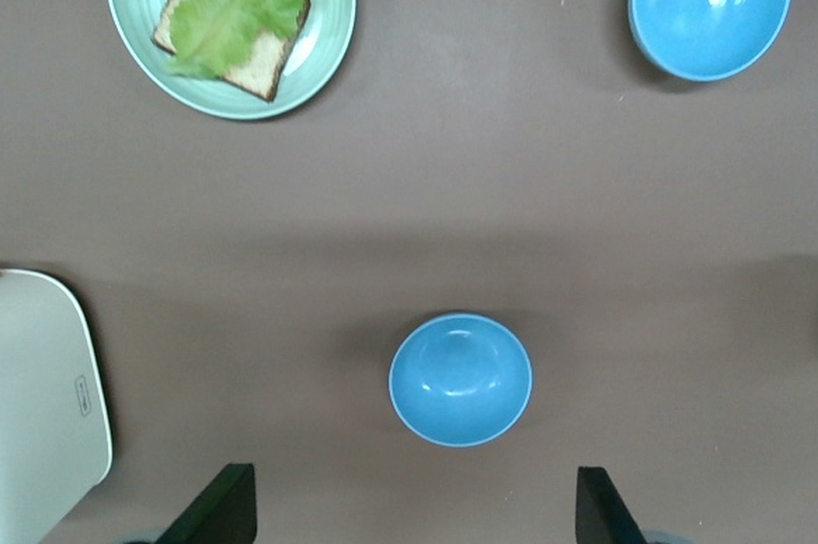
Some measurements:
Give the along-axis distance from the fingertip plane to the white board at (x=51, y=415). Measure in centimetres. 28.9cm.
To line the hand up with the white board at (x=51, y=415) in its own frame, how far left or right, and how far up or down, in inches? 13.1in left and 3.4in down.
